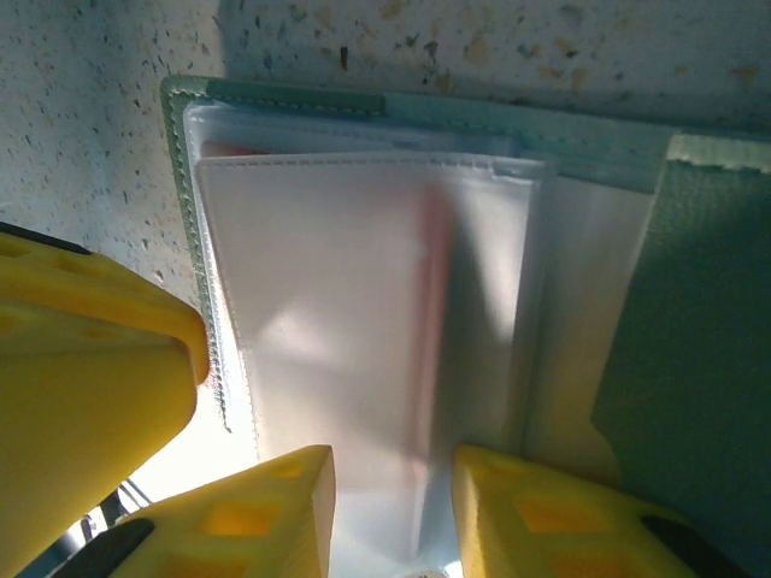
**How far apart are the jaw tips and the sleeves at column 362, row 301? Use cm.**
About 3.6 centimeters

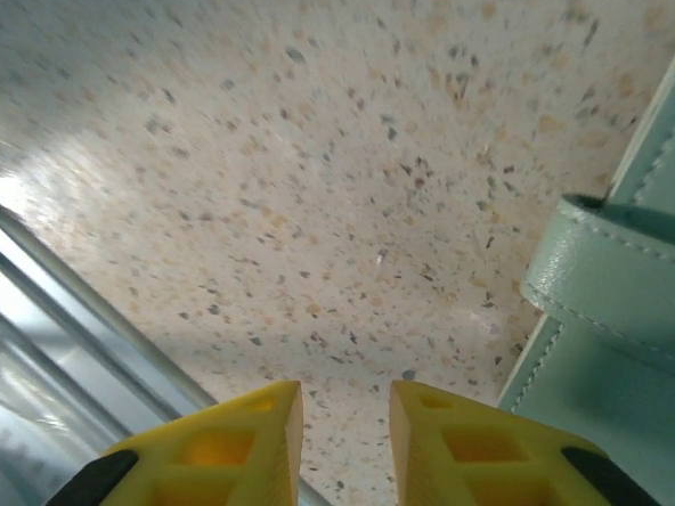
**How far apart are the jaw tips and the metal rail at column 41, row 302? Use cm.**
About 13.5 centimeters

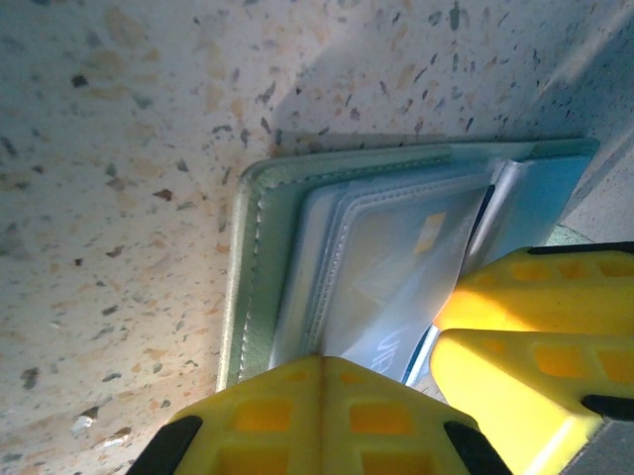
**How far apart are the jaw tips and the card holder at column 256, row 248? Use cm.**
About 4.3 centimeters

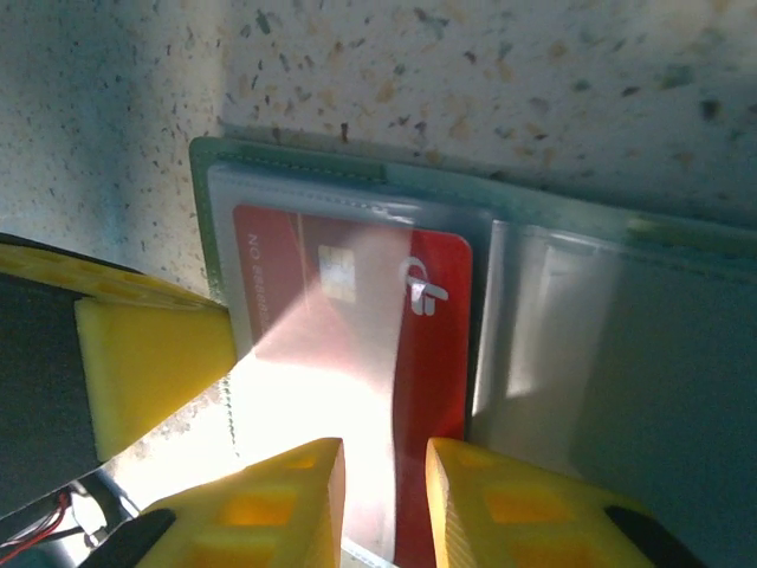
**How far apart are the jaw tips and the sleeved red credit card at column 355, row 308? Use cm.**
About 3.1 centimeters

